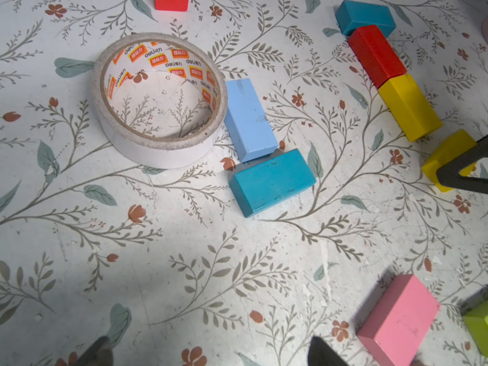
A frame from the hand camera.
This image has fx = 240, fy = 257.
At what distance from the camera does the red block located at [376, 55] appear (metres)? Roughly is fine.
Approximately 0.24 m.
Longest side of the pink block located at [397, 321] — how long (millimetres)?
Approximately 62 mm.
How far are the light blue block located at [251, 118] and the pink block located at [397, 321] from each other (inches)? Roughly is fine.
Approximately 7 in.
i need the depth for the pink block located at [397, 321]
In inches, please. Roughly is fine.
Approximately 6 in.
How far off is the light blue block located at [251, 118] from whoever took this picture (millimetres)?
Approximately 186 mm.
